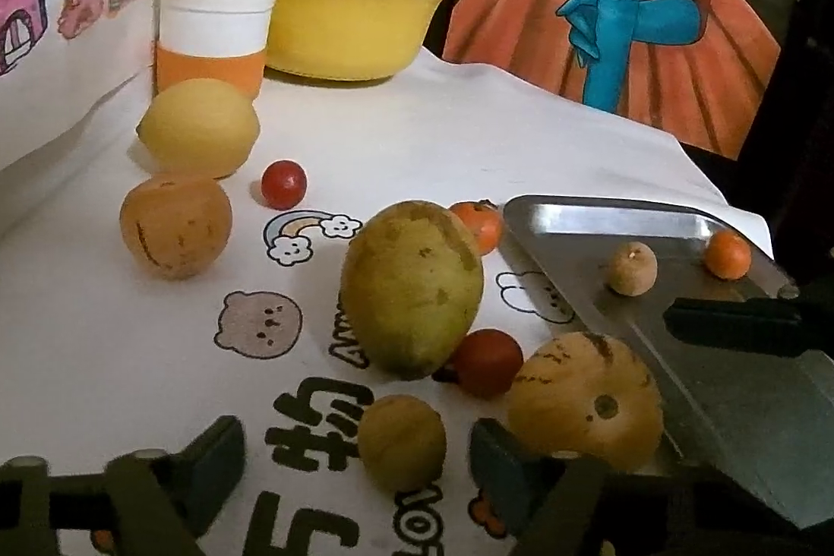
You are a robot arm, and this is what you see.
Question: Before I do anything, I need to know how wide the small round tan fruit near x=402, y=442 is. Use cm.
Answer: 2.6

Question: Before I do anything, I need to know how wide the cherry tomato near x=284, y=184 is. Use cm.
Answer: 2.4

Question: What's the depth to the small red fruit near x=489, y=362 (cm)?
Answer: 19.6

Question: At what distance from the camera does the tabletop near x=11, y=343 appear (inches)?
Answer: 7.1

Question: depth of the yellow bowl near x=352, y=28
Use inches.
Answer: 15.9

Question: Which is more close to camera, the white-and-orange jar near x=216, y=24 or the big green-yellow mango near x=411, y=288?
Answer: big green-yellow mango

